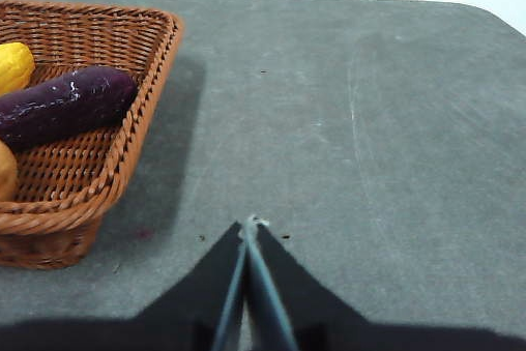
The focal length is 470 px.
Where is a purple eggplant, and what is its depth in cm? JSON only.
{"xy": [89, 98], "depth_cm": 33.1}
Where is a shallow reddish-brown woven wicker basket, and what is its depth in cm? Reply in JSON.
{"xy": [72, 178], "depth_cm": 31.0}
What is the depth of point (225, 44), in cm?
54.4
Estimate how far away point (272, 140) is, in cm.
38.4
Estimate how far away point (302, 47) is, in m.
0.556
